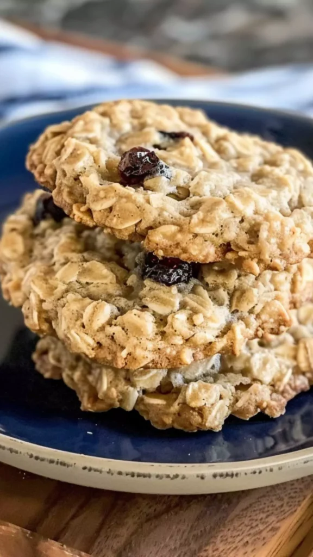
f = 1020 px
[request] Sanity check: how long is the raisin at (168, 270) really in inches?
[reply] 0.5 inches
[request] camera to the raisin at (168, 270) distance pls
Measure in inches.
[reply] 9.5 inches
